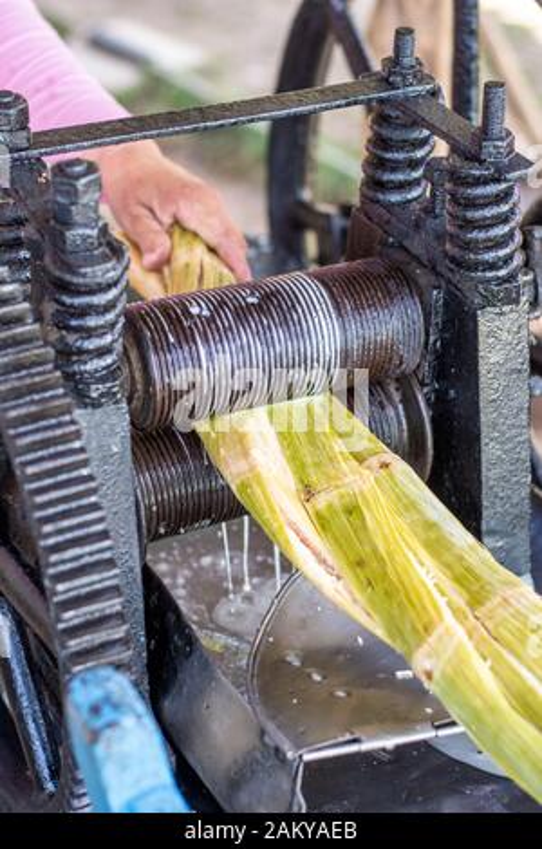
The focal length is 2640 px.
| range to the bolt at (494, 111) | 161 cm. |
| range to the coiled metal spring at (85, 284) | 149 cm. |
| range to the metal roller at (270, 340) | 162 cm. |
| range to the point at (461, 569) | 158 cm. |
